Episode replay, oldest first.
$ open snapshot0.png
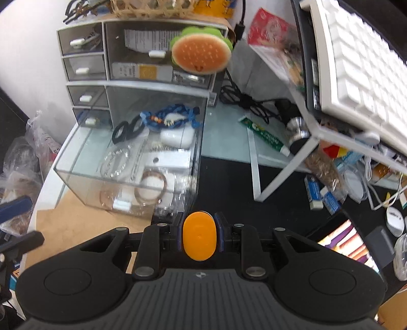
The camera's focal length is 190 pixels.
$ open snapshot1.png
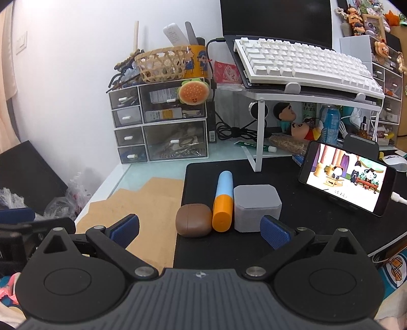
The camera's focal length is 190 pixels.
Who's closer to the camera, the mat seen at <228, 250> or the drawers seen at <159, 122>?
mat
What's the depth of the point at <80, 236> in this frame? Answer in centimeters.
7.5
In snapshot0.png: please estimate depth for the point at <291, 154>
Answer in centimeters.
31.8
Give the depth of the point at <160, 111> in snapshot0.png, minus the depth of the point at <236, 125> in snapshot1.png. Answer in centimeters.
-30.5
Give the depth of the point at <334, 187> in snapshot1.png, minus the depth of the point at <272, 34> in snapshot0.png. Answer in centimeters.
5.2
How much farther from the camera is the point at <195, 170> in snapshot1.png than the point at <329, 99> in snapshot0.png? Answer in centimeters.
27.7
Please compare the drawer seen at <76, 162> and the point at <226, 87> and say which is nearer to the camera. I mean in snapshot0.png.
drawer seen at <76, 162>
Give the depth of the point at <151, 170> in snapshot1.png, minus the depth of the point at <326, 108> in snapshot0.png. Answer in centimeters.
29.5
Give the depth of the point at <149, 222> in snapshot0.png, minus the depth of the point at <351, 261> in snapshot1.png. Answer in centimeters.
16.8
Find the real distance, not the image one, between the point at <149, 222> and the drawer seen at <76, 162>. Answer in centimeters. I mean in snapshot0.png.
14.9
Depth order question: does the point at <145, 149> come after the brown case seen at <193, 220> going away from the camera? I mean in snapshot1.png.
Yes.
